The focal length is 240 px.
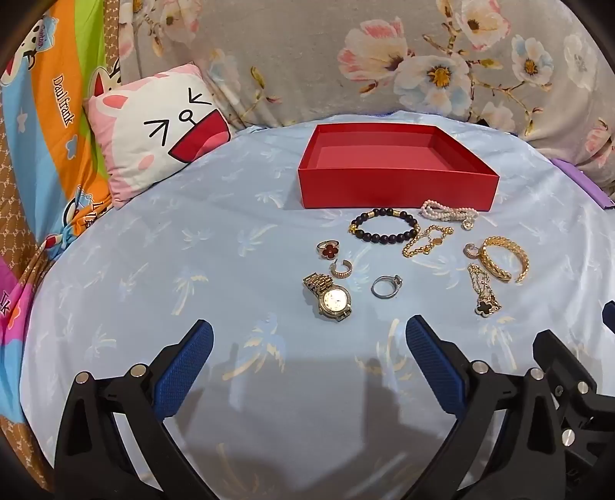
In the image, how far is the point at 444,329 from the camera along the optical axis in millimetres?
138

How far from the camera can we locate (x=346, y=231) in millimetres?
232

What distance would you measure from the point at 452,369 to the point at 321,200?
0.224 metres

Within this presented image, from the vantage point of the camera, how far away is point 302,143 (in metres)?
0.462

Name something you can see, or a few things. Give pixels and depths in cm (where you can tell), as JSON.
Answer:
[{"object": "gold watch", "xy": [330, 300], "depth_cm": 16.1}, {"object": "cat-face pillow", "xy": [153, 131], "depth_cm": 39.7}, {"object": "dark bead bracelet", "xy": [384, 224]}, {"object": "clover pendant chain", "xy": [485, 296]}, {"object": "silver ring", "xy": [384, 289]}, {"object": "pale blue palm-print sheet", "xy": [231, 269], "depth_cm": 20.9}]

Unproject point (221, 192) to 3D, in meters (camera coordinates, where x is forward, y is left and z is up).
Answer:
(0.343, 0.134, 0.090)

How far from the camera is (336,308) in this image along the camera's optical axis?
15.7 centimetres

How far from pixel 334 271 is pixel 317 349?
0.223 feet

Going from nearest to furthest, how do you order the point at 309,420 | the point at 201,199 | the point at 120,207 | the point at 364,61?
the point at 309,420, the point at 201,199, the point at 120,207, the point at 364,61

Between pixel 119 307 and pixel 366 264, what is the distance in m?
0.250

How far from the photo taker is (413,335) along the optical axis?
0.332ft

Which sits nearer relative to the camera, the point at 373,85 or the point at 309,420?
the point at 309,420

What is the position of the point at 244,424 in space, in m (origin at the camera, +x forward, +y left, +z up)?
(0.109, 0.038, -0.104)

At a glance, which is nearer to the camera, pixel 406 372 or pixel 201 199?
pixel 406 372

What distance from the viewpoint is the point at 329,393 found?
0.121m

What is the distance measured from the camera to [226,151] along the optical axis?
490 millimetres

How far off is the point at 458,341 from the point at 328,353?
3.56 inches

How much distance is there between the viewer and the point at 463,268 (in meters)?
0.175
